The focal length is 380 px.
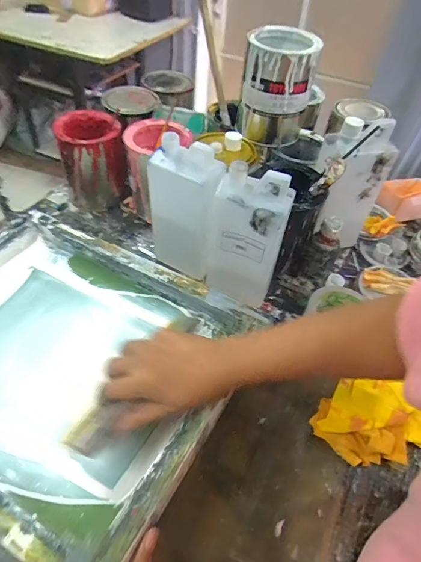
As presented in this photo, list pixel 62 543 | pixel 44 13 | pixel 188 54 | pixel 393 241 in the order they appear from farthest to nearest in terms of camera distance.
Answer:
pixel 188 54, pixel 44 13, pixel 393 241, pixel 62 543

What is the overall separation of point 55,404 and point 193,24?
1989 millimetres

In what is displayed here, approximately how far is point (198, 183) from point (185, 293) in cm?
15.5

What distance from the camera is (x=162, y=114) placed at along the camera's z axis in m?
0.677

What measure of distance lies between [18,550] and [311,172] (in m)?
0.572

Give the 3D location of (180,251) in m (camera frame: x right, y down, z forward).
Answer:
(-0.047, -0.045, 0.579)

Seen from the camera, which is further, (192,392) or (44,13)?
(44,13)

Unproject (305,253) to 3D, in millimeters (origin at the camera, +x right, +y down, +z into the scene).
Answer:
(148, -44, 590)

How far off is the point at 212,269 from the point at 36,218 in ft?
1.021

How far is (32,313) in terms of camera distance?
1.807 ft

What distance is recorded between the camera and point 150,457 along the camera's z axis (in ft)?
1.369

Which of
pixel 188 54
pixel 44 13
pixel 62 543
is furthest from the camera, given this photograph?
pixel 188 54

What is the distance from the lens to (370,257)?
2.269 ft

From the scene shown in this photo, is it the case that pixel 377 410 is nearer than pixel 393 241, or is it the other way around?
pixel 377 410

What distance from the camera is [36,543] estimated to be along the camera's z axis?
0.330 m

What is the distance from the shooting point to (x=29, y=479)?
0.398 meters

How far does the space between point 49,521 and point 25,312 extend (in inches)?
11.29

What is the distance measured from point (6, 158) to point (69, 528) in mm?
2327

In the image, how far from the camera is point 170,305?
0.562 metres

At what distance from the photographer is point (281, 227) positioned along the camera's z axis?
465 millimetres

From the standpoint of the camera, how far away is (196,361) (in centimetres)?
39.6

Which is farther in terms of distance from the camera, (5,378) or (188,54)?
(188,54)

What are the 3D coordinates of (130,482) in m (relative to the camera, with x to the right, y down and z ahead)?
(-0.086, 0.215, 0.402)
